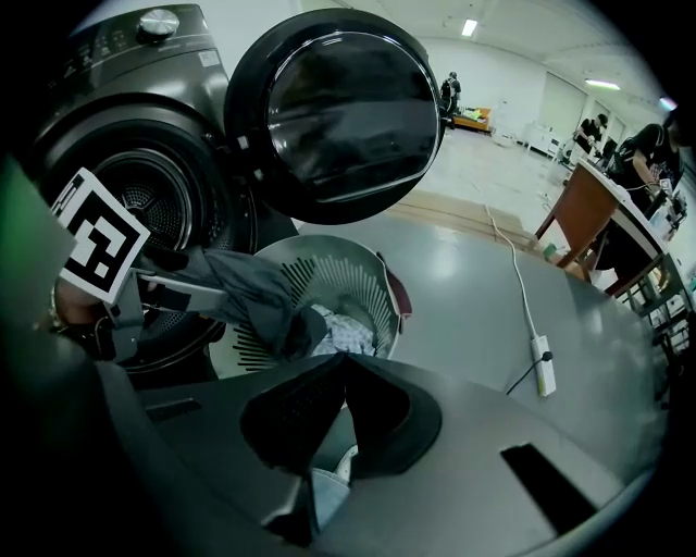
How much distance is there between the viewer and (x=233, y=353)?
27.7 centimetres

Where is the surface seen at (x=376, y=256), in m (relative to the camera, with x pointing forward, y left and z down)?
(0.272, -0.050, -0.033)

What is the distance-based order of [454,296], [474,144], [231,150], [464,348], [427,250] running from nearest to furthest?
[231,150] → [464,348] → [454,296] → [427,250] → [474,144]

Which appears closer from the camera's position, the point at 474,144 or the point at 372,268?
the point at 372,268

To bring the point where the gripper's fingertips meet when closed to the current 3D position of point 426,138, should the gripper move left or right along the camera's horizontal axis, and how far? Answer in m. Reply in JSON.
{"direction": "right", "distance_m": 0.177}

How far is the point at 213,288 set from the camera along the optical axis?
146 mm

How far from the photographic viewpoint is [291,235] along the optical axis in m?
0.477

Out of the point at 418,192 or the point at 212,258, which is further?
the point at 418,192

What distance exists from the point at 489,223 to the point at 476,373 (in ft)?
2.993

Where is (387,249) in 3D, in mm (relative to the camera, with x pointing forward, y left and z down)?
(637, -163, -104)

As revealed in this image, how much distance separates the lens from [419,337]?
432 mm

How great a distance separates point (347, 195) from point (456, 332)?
475 millimetres

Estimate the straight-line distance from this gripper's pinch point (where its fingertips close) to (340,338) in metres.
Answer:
0.356

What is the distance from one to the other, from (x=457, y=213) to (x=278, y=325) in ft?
3.661

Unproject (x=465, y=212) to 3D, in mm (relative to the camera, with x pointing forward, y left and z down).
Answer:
(887, -772, -409)

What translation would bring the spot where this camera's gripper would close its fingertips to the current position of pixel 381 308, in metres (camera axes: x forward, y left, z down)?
(0.244, -0.082, 0.019)

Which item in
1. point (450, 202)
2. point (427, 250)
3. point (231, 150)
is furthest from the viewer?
point (450, 202)

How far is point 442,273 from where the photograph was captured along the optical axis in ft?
1.772

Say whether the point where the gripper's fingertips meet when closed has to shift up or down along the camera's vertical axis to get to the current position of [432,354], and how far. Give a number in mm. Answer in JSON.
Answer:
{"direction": "down", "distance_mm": 165}

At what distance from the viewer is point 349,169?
0.916ft

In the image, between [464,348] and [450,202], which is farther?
[450,202]

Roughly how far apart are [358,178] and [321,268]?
0.230 meters

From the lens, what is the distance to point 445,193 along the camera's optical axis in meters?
1.232

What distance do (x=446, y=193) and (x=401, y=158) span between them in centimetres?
130.0

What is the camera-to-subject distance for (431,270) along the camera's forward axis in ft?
1.820

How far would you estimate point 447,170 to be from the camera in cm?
156.7

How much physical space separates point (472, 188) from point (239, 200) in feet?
6.272
